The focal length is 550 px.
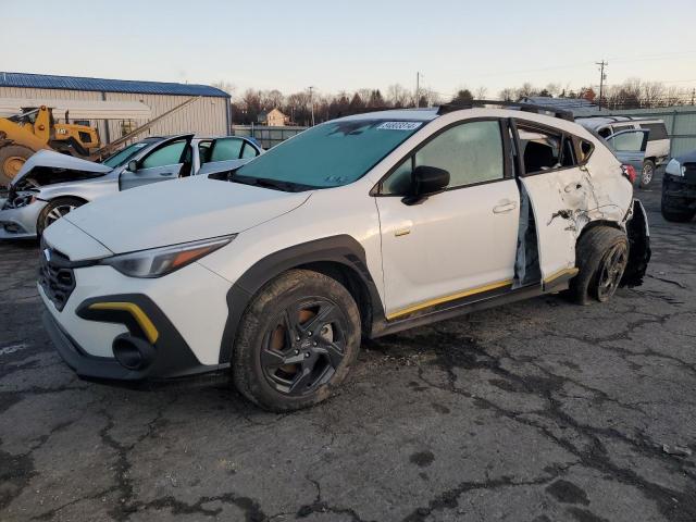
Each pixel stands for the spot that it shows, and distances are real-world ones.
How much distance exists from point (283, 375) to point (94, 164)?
21.7 feet

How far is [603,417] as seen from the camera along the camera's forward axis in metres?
3.01

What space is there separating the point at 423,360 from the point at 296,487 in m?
1.57

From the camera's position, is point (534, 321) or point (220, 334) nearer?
point (220, 334)

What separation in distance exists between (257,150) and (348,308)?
651 centimetres

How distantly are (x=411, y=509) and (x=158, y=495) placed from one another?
1068 millimetres

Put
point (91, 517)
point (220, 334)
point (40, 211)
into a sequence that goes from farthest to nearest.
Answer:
1. point (40, 211)
2. point (220, 334)
3. point (91, 517)

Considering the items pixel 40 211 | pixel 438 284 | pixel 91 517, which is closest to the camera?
pixel 91 517

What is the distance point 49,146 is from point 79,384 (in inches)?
541

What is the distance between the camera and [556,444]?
273 centimetres

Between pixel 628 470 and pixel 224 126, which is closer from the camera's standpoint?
pixel 628 470

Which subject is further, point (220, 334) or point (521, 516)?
point (220, 334)

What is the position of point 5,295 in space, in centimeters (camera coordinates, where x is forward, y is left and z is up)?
(546, 338, -34)

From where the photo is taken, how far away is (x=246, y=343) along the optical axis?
2.72 metres

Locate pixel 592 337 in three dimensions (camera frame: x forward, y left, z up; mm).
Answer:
(4188, -1847, -580)

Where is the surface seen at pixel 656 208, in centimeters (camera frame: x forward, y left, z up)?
(1166, -650, 111)

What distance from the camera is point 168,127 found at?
34906 mm

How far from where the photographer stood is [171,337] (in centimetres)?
254

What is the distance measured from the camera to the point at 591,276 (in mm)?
4648

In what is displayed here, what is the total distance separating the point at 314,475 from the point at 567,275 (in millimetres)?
2783

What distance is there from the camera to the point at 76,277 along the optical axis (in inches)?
106

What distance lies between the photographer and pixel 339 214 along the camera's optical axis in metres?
3.02

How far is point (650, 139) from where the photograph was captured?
53.4ft
